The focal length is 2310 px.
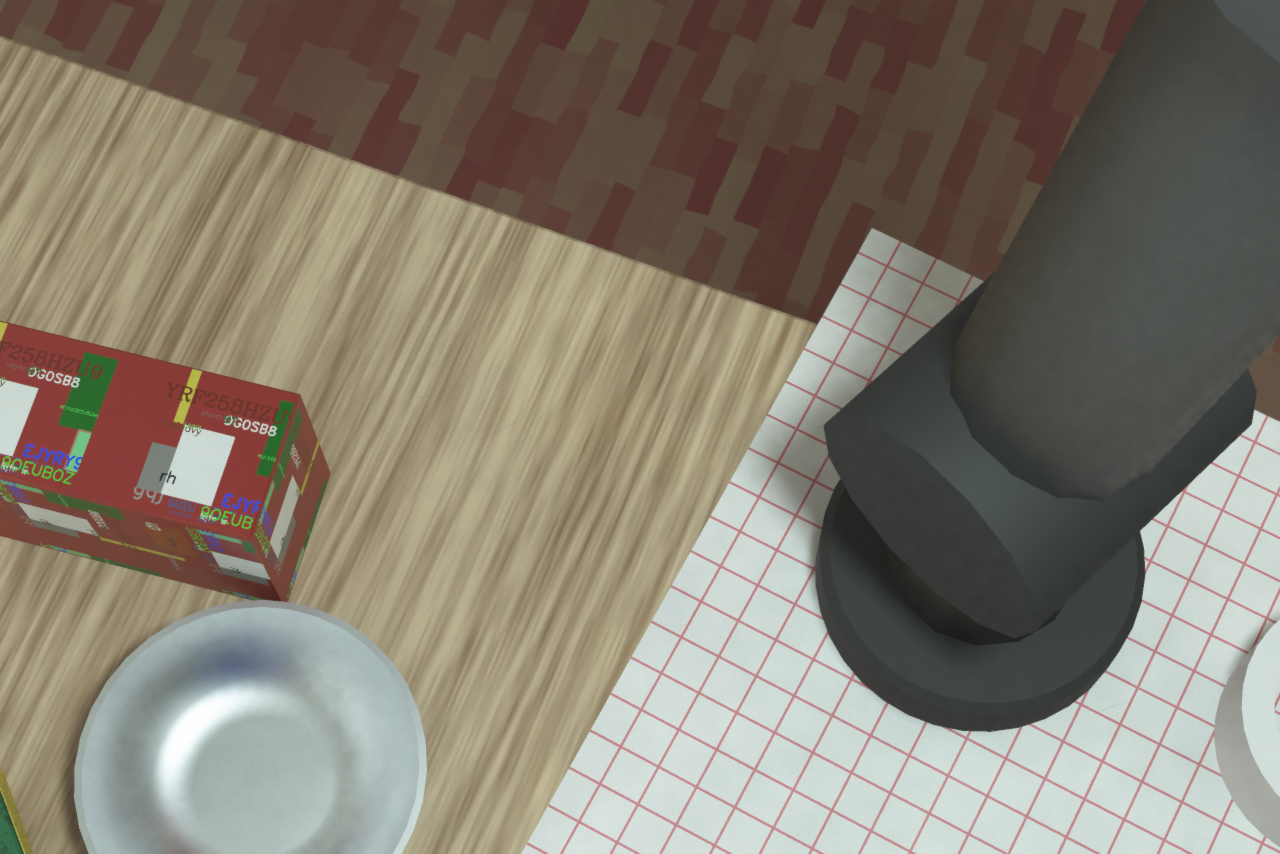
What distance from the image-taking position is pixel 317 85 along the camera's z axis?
1980 millimetres

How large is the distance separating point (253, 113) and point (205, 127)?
0.939 metres

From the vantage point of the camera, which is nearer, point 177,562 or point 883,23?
point 177,562

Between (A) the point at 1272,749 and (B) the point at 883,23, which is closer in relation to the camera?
(A) the point at 1272,749

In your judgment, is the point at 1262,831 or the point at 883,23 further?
the point at 883,23

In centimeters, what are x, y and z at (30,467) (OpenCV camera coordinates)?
(-23.6, 1.6, 89.3)

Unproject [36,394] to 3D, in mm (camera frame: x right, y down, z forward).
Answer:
(-236, -13, 904)

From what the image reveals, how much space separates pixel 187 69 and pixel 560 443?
1101mm

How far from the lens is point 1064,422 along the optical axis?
2.252 ft

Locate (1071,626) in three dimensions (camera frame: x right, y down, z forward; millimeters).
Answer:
(173, 80, 924)

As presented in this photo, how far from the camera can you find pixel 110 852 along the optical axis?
0.905 metres

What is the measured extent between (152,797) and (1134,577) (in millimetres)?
406

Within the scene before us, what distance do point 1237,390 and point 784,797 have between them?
26.8 cm

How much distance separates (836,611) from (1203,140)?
0.440 m

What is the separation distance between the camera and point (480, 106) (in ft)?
6.469

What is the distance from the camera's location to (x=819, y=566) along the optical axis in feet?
3.084

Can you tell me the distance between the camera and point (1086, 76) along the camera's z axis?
1978mm

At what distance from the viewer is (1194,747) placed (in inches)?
37.08

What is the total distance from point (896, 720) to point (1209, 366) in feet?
1.155

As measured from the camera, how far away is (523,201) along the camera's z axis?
193.9 centimetres

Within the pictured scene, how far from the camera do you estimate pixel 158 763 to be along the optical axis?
937 mm
